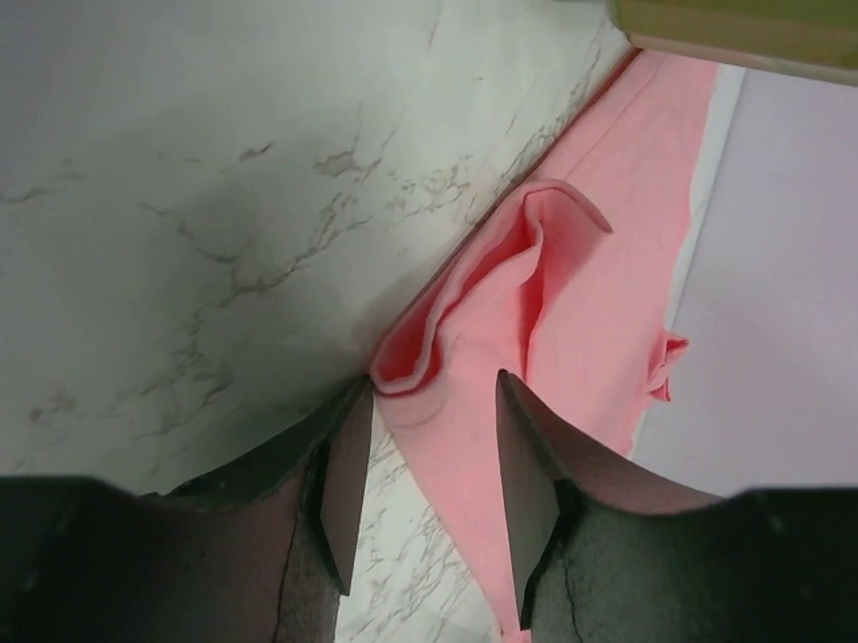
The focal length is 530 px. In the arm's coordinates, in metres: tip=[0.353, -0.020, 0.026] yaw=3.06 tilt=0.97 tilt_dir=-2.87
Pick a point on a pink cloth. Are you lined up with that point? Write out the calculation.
Pink cloth: at (553, 298)
Going straight down, the gripper lands at: (428, 388)
Gap right in the image ≈ 0.081 m
Gap up in the image ≈ -0.009 m, after correcting for the viewing angle (in raw pixels, the point is above the landing spot)
Image right, in the arm's axes = (cos(yaw), sin(yaw)) = (cos(3.06), sin(3.06)) = (-0.997, 0.082)
Image up, in the arm's axes = (-sin(yaw), cos(yaw)) = (-0.082, -0.997)
Move = gap right * image right + gap up * image up = 0.081 * (-0.997, 0.082) + (-0.009) * (-0.082, -0.997) = (-0.080, 0.016) m
Target = tip + move = (0.353, -0.020) + (-0.080, 0.016) = (0.273, -0.004) m
Length of the move = sqrt((-0.080)^2 + 0.016^2) = 0.082 m
Lined up (within 0.02 m)? 0.082 >= 0.02, so no
